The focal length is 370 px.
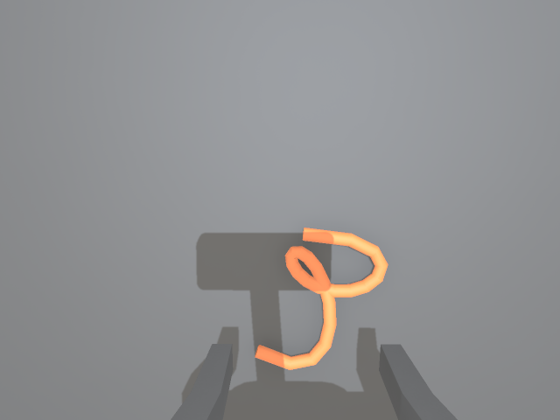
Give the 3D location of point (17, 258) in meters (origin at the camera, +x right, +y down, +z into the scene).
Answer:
(-0.142, 0.026, 0.202)

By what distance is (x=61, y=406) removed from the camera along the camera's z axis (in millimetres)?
210

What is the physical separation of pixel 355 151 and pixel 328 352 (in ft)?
0.356

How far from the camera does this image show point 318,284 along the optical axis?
0.193 meters

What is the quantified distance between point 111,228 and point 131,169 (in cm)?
3.4

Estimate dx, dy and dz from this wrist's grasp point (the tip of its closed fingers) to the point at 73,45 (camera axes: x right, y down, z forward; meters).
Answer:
(-0.116, -0.148, 0.029)

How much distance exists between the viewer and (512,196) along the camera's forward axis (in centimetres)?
19.2

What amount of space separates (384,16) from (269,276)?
0.144 meters

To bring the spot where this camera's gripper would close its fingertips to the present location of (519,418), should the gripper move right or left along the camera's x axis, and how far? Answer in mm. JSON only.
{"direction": "right", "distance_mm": 120}

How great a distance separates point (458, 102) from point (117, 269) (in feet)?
0.650

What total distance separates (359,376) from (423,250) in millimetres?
77

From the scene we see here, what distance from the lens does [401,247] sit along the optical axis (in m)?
0.196

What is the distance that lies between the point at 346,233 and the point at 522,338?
111mm

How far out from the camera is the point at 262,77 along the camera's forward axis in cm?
18.9

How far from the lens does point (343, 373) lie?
20.4 cm

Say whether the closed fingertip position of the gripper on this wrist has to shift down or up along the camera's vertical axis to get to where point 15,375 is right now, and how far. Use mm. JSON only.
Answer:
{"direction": "down", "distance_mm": 29}

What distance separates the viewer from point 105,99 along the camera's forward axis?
0.192 metres

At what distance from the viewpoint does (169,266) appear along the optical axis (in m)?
0.201

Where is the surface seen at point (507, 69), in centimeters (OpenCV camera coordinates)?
(11.3, -7.0, 18.6)

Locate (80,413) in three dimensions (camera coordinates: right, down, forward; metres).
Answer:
(-0.112, 0.115, 0.211)

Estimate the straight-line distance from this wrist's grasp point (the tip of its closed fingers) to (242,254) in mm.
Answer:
63

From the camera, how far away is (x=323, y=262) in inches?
7.79
